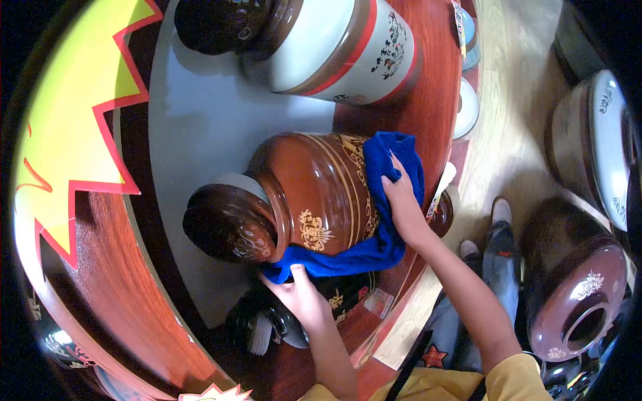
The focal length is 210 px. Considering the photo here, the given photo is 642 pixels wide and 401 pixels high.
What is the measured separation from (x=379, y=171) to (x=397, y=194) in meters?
0.039

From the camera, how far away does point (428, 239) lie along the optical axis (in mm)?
255

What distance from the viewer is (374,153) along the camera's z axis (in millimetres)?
275

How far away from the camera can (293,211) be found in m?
0.238

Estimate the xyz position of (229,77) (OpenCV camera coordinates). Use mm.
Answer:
(-189, -252, 294)

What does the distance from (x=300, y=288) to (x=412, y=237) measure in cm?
16.1

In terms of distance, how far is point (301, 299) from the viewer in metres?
0.249

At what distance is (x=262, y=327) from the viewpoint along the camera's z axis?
31.6 cm

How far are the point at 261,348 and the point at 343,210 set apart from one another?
1.007 ft

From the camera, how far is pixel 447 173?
1.146 ft

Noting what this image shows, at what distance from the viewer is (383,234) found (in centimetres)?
28.6

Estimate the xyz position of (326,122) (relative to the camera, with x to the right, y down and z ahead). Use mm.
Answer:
(-9, -224, 488)

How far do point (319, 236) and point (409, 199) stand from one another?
0.132 m

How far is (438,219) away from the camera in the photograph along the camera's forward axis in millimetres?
594

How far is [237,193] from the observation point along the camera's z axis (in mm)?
217

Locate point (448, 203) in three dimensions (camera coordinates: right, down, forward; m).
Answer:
(0.372, -0.023, 0.569)
